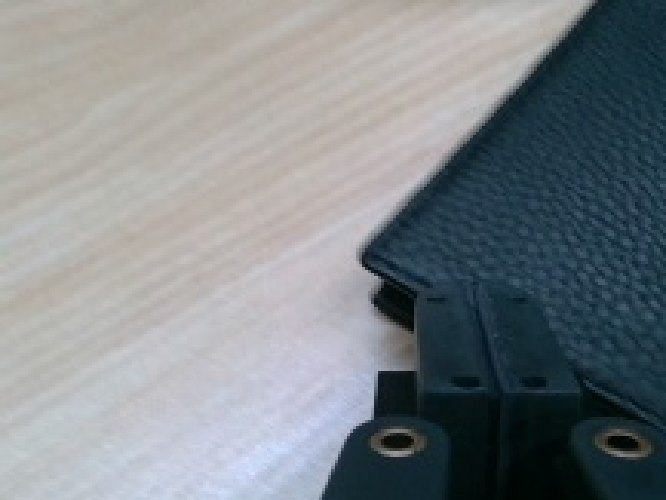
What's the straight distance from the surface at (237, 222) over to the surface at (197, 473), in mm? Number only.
58
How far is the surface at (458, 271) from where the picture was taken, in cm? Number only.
10.6
